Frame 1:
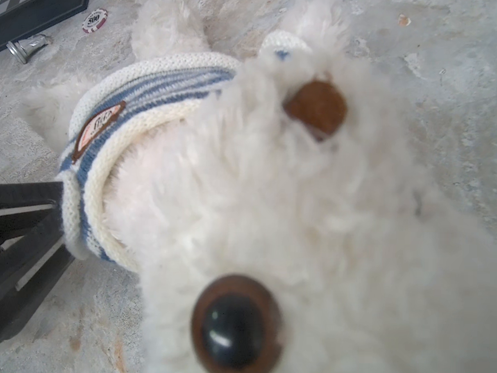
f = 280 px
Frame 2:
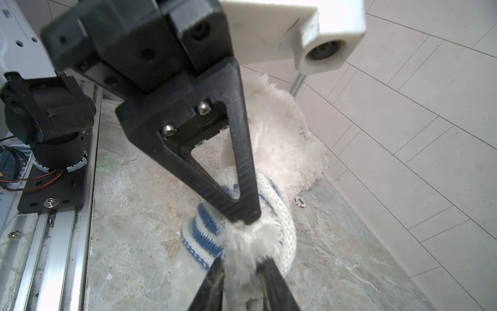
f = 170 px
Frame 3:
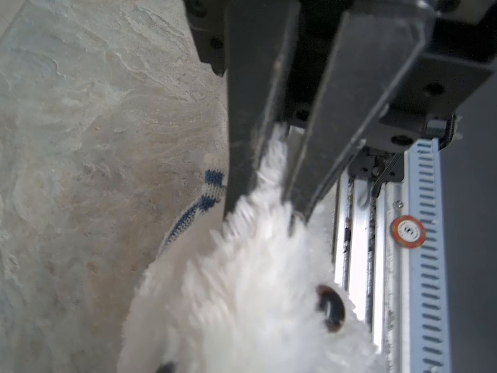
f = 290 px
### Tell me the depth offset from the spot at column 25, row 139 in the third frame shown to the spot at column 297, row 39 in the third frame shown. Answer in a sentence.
Depth difference is -0.387 m.

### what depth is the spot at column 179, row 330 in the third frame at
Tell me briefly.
Estimated at 0.062 m.

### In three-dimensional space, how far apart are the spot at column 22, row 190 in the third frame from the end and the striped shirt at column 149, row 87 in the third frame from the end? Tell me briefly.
Estimated: 0.077 m.

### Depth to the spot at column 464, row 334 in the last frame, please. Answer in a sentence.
It's roughly 0.346 m from the lens.

